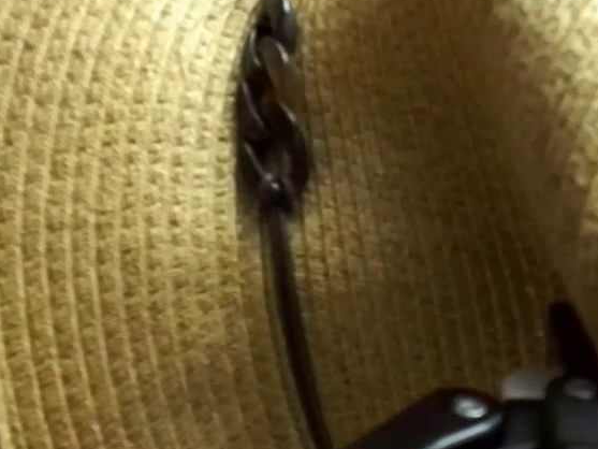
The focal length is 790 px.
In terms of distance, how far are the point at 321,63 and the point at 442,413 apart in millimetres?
78

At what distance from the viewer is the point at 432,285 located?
156mm

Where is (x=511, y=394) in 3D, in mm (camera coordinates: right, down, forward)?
(36, 29, 129)

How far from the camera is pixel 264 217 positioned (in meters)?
0.161

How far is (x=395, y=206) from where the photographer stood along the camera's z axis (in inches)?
6.20

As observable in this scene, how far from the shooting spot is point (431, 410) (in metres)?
0.115

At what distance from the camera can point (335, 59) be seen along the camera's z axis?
0.526 feet

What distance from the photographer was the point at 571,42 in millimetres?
120

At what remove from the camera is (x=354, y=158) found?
0.160 meters

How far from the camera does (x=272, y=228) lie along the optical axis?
161mm

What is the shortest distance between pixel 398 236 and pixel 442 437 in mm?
56

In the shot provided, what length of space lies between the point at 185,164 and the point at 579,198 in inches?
3.02

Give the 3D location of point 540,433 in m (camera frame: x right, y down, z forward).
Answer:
(0.037, 0.032, 0.115)

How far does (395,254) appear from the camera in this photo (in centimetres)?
15.8

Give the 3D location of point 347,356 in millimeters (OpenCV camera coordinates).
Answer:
(10, 27, 160)

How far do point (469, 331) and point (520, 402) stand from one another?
3.0 cm
